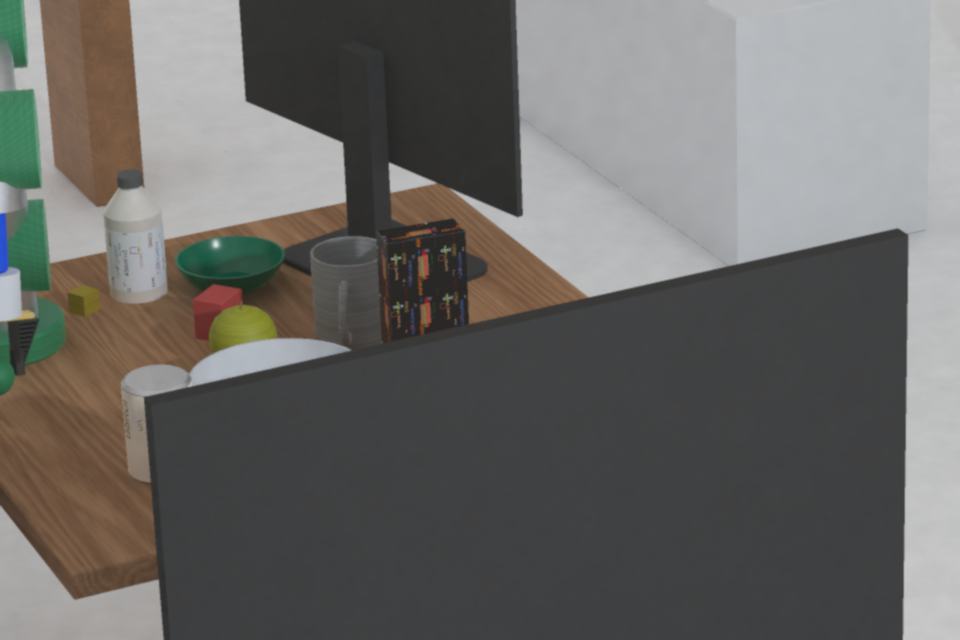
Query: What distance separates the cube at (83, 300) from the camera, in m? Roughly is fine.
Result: 4.2
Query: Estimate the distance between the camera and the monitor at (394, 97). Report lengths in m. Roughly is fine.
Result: 4.2
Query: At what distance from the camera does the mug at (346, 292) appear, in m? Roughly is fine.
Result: 4.0
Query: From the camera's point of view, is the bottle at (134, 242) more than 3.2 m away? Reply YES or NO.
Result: YES
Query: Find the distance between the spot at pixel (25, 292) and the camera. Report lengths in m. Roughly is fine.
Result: 4.1
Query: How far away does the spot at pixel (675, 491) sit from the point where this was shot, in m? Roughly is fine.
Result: 3.5
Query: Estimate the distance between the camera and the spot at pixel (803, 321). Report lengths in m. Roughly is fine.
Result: 3.5
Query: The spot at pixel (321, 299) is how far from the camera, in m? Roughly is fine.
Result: 4.1
